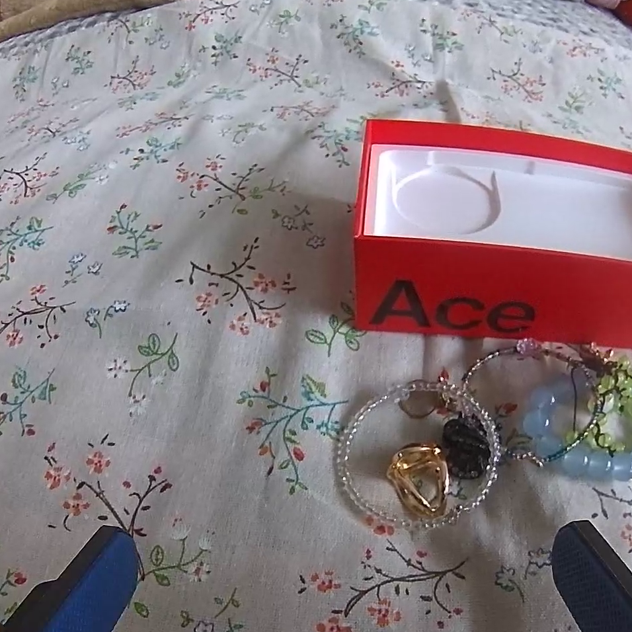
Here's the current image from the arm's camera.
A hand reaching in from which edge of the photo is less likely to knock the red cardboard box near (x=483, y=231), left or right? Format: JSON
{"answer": "left"}

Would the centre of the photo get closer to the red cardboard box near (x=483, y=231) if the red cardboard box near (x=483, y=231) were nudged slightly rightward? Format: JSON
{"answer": "no"}

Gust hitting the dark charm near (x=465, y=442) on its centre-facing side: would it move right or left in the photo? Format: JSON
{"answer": "right"}

